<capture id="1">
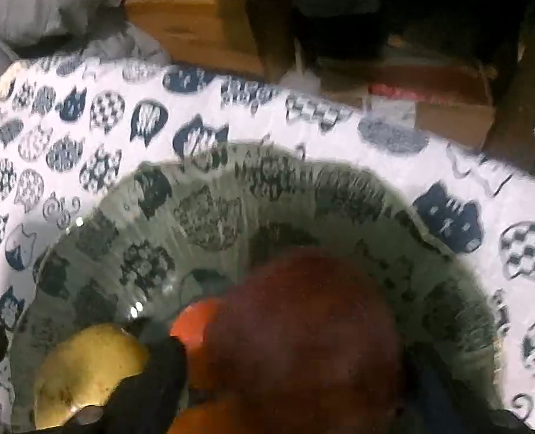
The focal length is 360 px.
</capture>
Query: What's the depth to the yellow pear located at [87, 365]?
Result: roughly 0.140 metres
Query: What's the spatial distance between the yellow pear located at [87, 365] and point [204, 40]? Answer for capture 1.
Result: roughly 0.674 metres
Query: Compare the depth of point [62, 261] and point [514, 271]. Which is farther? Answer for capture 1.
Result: point [62, 261]
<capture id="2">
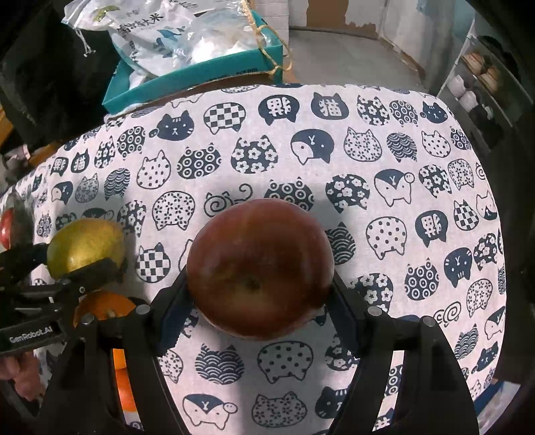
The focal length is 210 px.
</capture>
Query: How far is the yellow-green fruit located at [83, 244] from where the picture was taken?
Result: roughly 0.109 metres
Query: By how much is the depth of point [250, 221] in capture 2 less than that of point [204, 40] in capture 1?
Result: 0.575 metres
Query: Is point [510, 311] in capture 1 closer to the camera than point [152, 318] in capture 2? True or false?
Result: false
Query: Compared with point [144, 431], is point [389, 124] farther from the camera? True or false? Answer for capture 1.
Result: true
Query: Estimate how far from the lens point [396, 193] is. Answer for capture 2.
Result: roughly 0.158 metres
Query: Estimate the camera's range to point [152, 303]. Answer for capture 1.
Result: roughly 0.208 metres
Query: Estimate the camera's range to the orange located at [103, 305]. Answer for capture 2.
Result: roughly 0.106 metres
